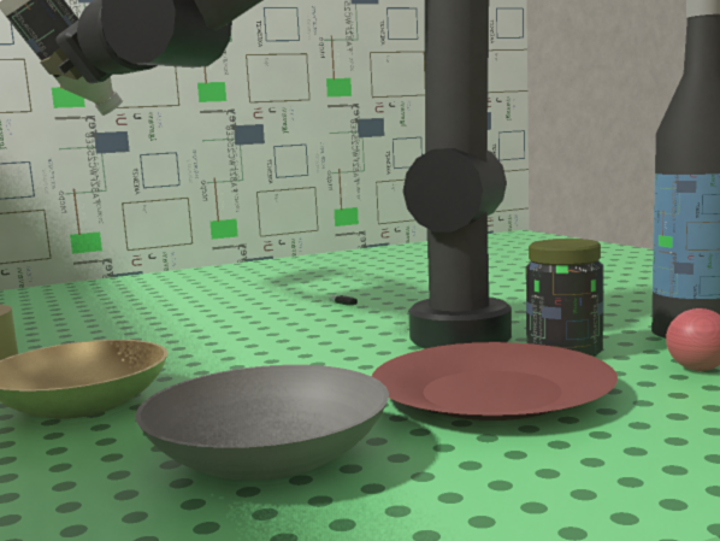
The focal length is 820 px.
Estimate how far from the lens the bowl @ (263, 419) is. Answer in centimetres. Just the number. Answer: 57.9
Say which is more distant from the camera: the surface at (666, 269) or the surface at (189, 465). Answer: surface at (666, 269)
distance camera the bottle @ (700, 182)
Answer in centimetres. Just the number. Answer: 72.3
Which is further into the scene, the surface at (3, 484) or the jar @ (565, 294)? Answer: jar @ (565, 294)
So how far away from us is the surface at (210, 468) in this picture? Answer in centimetres. Just the number. Answer: 46.5
Which is farther from the spot the photo was taken from, the surface at (64, 57) or the surface at (257, 223)? Answer: surface at (257, 223)
